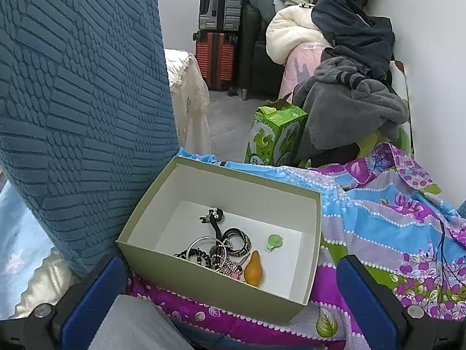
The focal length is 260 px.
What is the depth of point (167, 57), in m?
0.643
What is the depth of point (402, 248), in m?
0.425
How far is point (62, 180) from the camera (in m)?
0.202
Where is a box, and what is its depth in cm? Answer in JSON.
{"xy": [164, 224], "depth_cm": 42.2}
